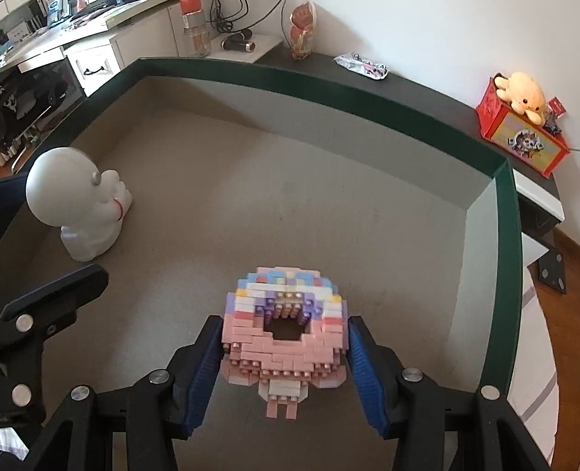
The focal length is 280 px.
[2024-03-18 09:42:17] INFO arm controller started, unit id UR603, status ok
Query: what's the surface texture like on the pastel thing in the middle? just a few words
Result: blocky, stepped little bricks
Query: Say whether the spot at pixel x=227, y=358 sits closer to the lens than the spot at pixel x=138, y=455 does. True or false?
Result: false
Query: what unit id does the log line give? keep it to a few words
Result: UR603
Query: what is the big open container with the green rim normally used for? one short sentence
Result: it's normally used for holding or storing things.
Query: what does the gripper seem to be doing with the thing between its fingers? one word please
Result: grasping
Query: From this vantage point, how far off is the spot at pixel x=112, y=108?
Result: 17 centimetres
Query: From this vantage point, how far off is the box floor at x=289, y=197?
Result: 17 centimetres
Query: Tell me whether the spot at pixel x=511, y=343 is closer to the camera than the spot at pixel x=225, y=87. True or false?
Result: true
